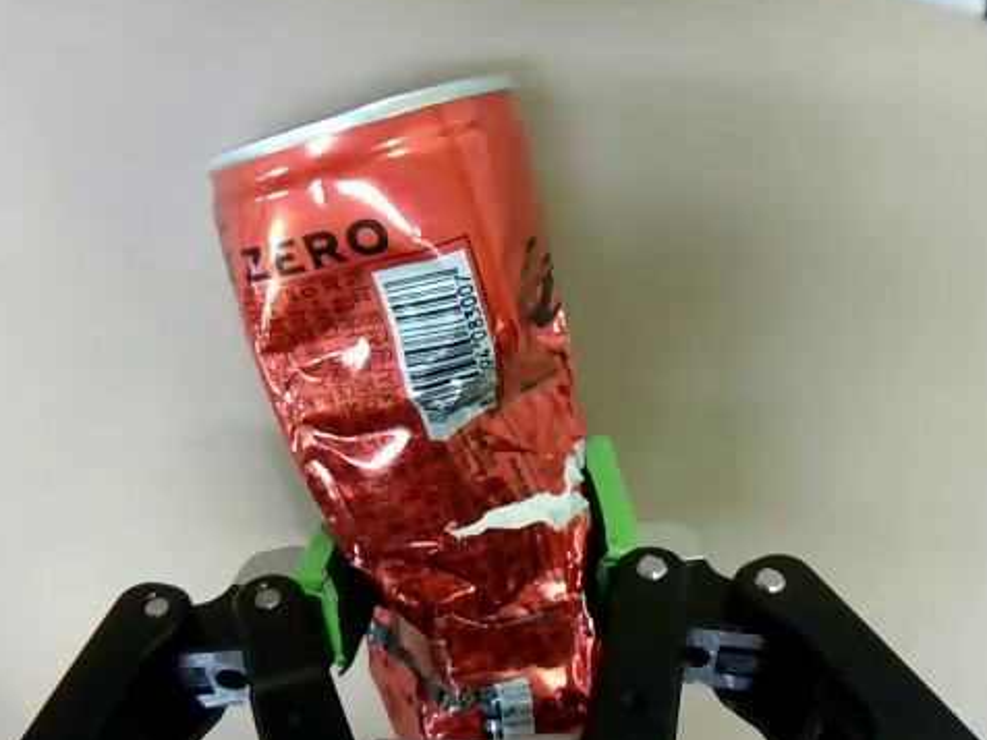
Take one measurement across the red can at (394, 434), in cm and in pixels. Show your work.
True size: about 4.4 cm
Edge pixels: (297, 459), (572, 390)
Size in the image = sqrt((572 - 297)^2 + (459 - 390)^2) = 284 px
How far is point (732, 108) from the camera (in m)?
0.135
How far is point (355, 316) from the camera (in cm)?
10.6
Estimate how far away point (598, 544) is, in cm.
12.0
